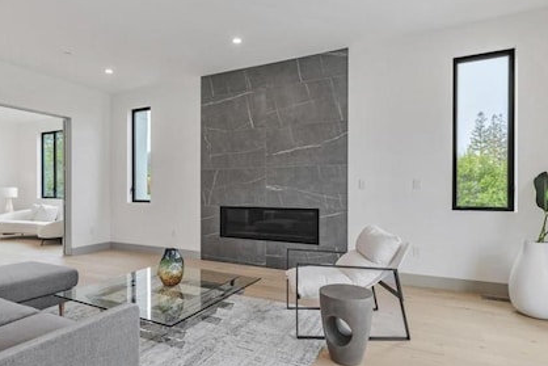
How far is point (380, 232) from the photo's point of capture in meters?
3.16

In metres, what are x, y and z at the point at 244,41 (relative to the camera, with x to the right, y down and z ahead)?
(-0.38, -1.71, 4.25)

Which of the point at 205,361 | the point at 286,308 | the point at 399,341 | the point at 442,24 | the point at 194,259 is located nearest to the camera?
the point at 205,361

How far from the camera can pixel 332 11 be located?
3.60m

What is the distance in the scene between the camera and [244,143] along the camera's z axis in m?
5.20

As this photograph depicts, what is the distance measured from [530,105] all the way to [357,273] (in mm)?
2578

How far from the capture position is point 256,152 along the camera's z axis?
5.11 metres

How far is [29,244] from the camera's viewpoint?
6.81m

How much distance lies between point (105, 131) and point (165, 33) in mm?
3115

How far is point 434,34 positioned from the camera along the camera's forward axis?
4.14m

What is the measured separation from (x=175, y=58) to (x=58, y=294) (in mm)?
3406

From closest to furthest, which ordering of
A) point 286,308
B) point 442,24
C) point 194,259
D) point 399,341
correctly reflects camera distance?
point 399,341 → point 286,308 → point 442,24 → point 194,259

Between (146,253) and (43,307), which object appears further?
(146,253)

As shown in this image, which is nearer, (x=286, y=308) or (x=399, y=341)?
(x=399, y=341)

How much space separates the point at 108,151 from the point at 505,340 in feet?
20.6

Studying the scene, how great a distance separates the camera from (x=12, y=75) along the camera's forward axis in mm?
4733

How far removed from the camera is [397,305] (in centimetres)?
354

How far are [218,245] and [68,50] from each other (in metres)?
3.37

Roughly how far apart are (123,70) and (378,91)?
3633mm

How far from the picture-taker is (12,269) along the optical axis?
2.57m

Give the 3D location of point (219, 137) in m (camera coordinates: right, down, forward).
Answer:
(-0.87, -0.71, 5.39)

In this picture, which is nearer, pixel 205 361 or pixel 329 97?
pixel 205 361

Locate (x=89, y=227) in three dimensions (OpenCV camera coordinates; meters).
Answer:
(-3.29, 0.80, 5.96)
